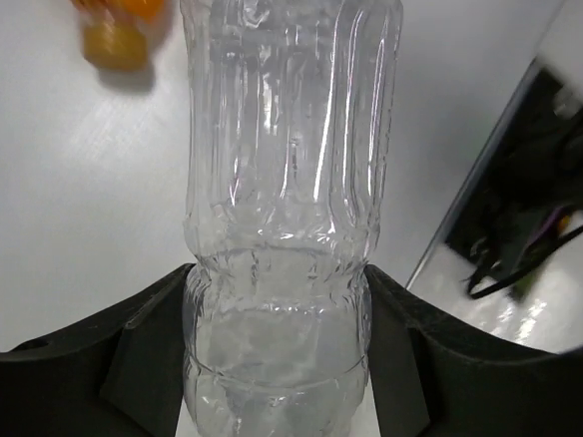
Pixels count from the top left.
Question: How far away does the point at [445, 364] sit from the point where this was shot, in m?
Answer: Roughly 0.063 m

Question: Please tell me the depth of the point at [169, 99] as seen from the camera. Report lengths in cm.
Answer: Roughly 29.1 cm

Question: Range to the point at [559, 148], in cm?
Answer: Roughly 27.6 cm

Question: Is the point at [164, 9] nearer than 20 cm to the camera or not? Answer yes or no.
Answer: No

